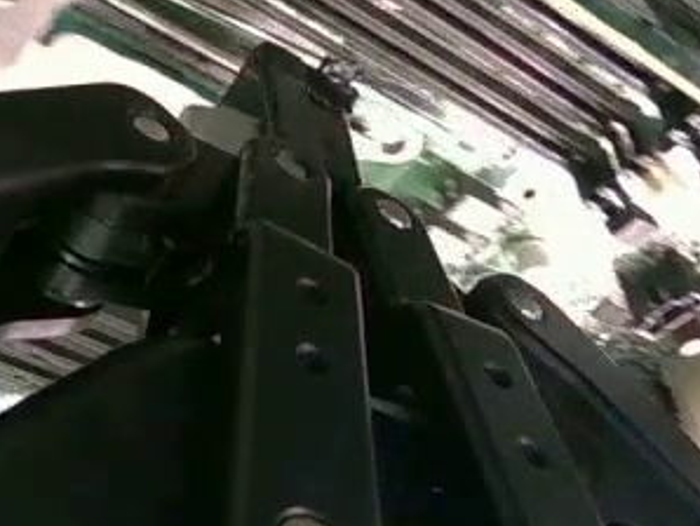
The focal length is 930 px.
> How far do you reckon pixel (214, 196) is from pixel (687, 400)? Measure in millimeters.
153 mm
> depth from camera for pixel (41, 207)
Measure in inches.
It's 3.7 in away.
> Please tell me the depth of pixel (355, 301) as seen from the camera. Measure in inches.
That's 3.8 in.
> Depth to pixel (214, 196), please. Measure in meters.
It's about 0.113 m away.
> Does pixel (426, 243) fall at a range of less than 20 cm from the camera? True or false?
true
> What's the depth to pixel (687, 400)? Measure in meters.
Roughly 0.229 m.
